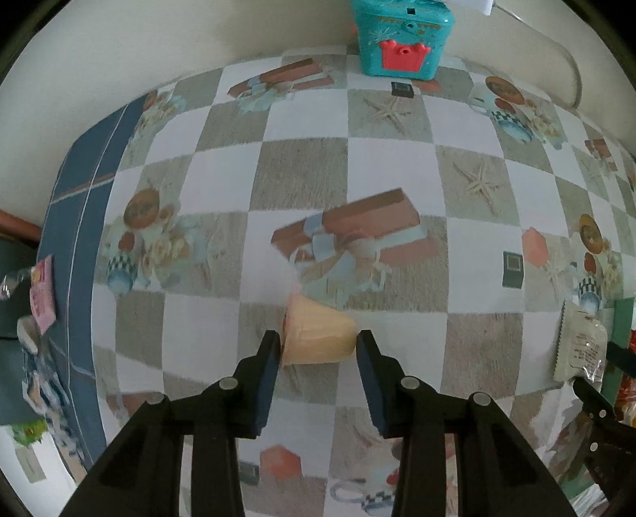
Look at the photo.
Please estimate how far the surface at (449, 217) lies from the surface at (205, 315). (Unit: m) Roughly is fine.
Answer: About 0.18 m
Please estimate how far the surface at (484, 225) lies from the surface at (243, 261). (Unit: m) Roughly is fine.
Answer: About 0.17 m
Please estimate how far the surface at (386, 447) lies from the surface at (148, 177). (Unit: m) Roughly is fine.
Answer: About 0.30 m
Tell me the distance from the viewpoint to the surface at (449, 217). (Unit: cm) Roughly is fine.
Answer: About 15 cm
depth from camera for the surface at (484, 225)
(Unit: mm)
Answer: About 141 mm
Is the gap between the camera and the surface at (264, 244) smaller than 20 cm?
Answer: Yes
